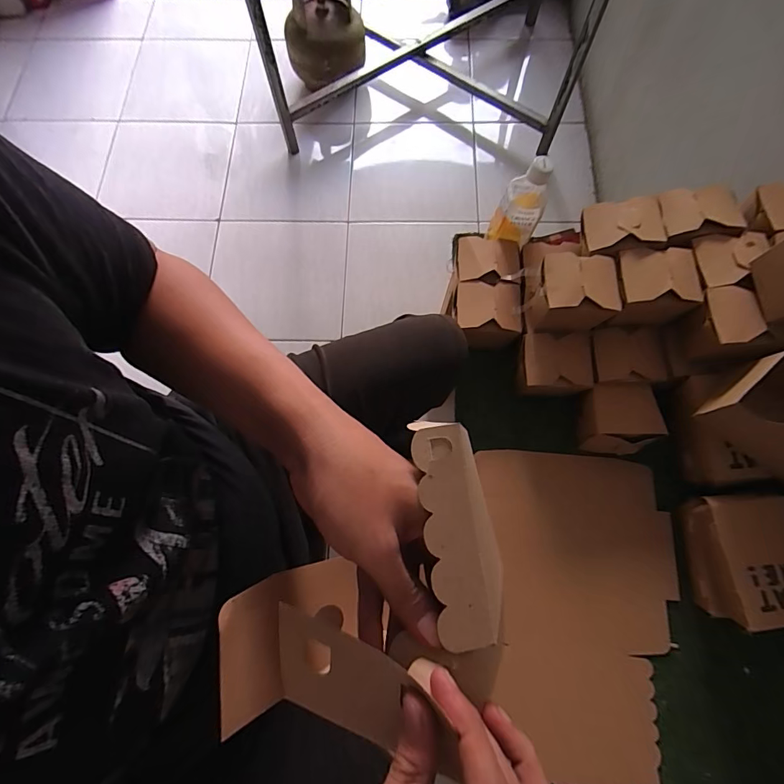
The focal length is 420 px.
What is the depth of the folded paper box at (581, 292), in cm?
59.5
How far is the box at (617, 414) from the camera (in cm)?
63.0
